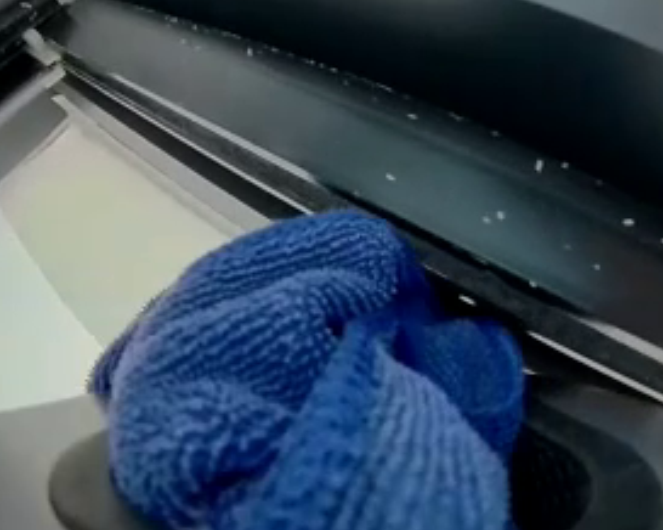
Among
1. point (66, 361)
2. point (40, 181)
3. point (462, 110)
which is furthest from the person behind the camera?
point (40, 181)

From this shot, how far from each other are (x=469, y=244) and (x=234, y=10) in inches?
4.11

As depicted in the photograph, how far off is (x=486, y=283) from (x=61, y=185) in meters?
0.24

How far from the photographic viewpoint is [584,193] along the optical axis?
0.237 feet

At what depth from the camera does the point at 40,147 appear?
8.33 inches

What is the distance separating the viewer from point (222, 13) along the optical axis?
0.10 meters

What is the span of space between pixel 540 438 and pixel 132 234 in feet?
0.63

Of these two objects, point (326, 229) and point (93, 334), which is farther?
point (93, 334)

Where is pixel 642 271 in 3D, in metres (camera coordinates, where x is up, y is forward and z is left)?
(-0.004, 0.064, -0.065)

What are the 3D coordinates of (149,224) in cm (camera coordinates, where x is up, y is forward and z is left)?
(1.8, 18.5, 9.6)

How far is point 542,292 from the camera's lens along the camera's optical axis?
0.08 meters

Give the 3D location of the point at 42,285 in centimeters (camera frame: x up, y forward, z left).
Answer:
(-1.8, 17.6, 15.6)

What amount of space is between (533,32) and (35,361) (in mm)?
238

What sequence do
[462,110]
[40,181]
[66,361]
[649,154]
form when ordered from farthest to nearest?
[40,181], [66,361], [462,110], [649,154]

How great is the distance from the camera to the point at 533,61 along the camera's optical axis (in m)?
0.06

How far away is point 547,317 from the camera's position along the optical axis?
0.09 meters

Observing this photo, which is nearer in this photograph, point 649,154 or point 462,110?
point 649,154

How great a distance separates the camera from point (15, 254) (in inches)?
7.28

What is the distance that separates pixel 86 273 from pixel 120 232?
28 mm

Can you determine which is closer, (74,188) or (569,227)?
(569,227)

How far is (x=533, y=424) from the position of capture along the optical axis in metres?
0.08

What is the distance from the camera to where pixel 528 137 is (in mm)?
76
